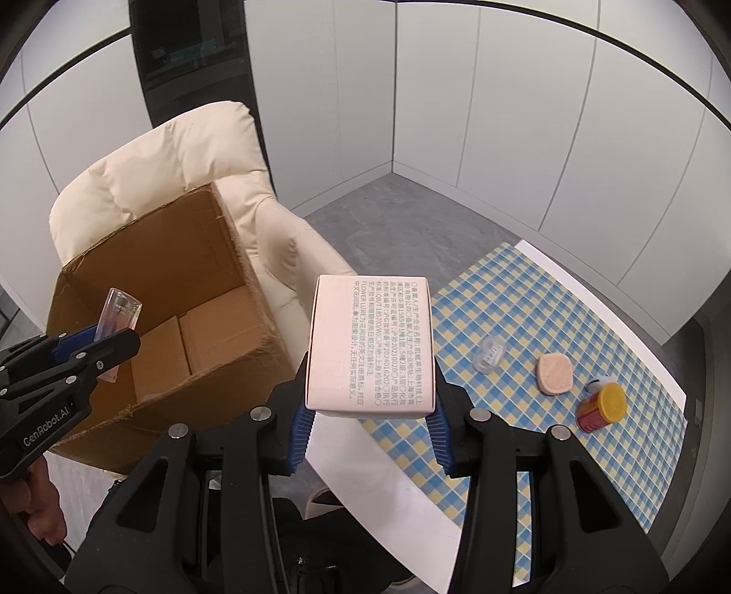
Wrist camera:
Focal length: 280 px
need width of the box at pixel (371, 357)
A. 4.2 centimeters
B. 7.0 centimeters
A.

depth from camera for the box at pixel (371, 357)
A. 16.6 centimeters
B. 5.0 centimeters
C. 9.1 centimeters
C.

